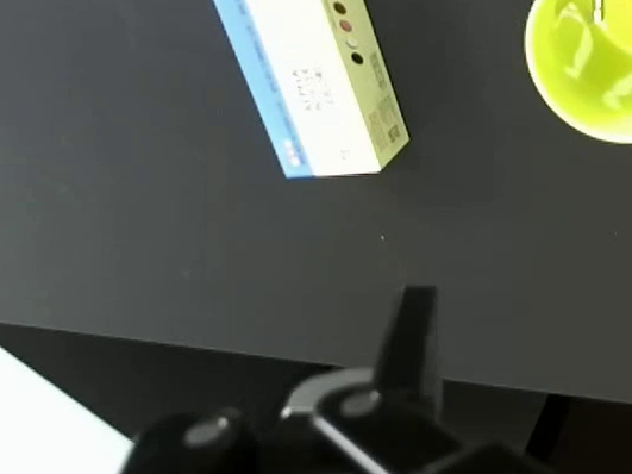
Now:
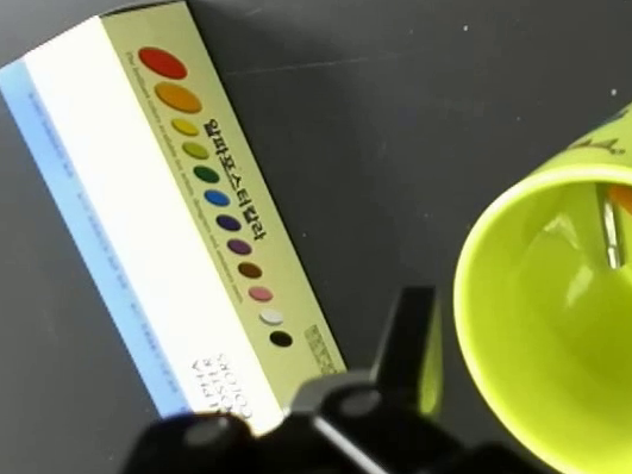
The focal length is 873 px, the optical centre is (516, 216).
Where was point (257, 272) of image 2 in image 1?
[343, 10]
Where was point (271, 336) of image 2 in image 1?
[352, 55]
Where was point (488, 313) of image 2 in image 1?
[542, 36]
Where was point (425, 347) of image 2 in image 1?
on the gripper
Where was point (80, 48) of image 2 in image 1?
out of view
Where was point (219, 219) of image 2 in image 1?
out of view
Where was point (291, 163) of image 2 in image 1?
out of view
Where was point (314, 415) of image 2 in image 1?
on the gripper
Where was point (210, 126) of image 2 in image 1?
out of view
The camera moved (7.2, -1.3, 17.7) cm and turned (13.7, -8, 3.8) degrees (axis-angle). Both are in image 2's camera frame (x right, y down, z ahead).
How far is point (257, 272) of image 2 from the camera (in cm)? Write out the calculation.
In image 1: (343, 10)
Lens distortion: small
Corrected for the turn = (343, 10) rotated by (-13.7, 8, -3.8) degrees = (464, 232)
Shift in x = 464 − 257 = 207 px
Pixels from centre = 464 − 516 = -52 px
Depth = (focal length × move right − pixels from centre × move ahead) ÷ shift = (873 × 7.2 − (-52) × 17.7) ÷ 207 = (6285.6 − (-920.4)) ÷ 207 = 7206 ÷ 207 = 34.8 cm
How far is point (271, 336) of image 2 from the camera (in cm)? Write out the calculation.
In image 1: (352, 55)
Lens distortion: small
Corrected for the turn = (352, 55) rotated by (-13.7, 8, -3.8) degrees = (474, 274)
Shift in x = 474 − 271 = 203 px
Pixels from centre = 474 − 516 = -42 px
Depth = (focal length × move right − pixels from centre × move ahead) ÷ shift = (873 × 7.2 − (-42) × 17.7) ÷ 203 = (6285.6 − (-743.4)) ÷ 203 = 7029 ÷ 203 = 34.6 cm
